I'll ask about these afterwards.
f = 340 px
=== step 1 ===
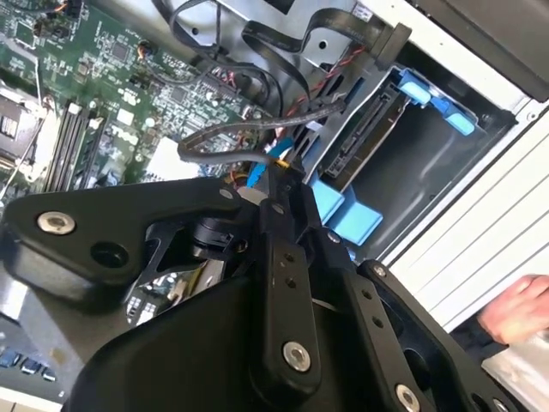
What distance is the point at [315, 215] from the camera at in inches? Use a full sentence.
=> The point at [315, 215] has a depth from the camera of 5.5 inches.
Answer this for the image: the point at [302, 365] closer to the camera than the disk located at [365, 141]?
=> yes
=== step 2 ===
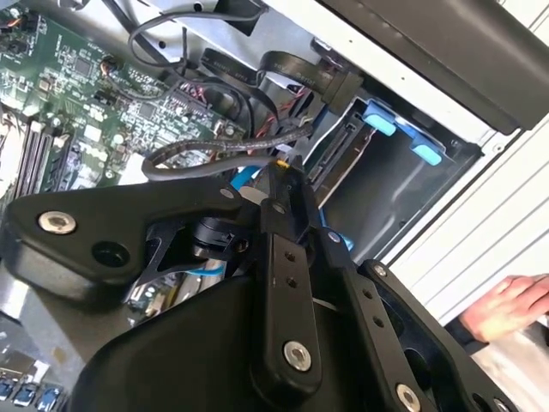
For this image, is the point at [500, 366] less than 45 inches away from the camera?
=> yes
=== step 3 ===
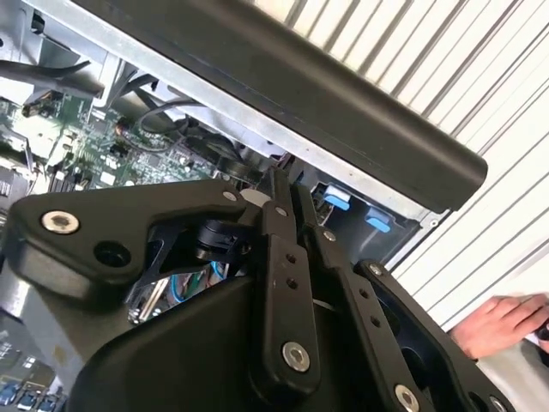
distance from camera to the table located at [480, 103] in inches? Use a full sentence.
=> The range from the camera to the table located at [480, 103] is 12.6 inches.
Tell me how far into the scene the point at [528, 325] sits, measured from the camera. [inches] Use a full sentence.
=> The camera sees the point at [528, 325] at a depth of 22.7 inches.
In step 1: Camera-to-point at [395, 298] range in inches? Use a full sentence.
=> In camera coordinates, the point at [395, 298] has a depth of 4.2 inches.
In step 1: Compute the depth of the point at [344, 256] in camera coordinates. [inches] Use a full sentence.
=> The point at [344, 256] has a depth from the camera of 4.6 inches.
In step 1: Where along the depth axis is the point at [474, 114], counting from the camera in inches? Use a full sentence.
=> The z-distance from the camera to the point at [474, 114] is 7.0 inches.
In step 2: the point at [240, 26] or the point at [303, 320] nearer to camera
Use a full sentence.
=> Of the point at [240, 26] and the point at [303, 320], the camera is closer to the point at [303, 320].
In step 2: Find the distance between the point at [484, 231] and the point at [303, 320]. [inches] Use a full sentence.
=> A straight line from the point at [484, 231] to the point at [303, 320] would be 15.5 inches long.
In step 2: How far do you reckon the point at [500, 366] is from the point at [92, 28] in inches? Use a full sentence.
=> The actual distance between the point at [500, 366] and the point at [92, 28] is close to 32.8 inches.
